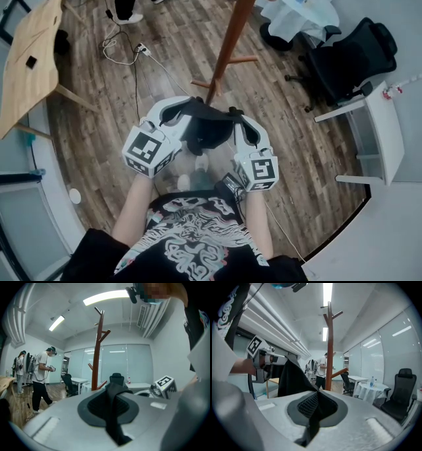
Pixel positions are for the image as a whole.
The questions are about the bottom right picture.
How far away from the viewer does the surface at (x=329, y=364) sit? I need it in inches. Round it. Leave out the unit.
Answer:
10
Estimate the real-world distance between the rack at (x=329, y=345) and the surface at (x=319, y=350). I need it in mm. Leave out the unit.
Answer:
4101
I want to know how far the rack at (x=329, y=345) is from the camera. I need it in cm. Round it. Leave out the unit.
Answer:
27
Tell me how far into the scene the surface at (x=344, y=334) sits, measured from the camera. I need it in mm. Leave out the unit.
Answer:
2943
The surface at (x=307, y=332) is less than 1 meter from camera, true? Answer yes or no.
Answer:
No
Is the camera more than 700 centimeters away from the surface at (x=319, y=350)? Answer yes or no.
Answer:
No
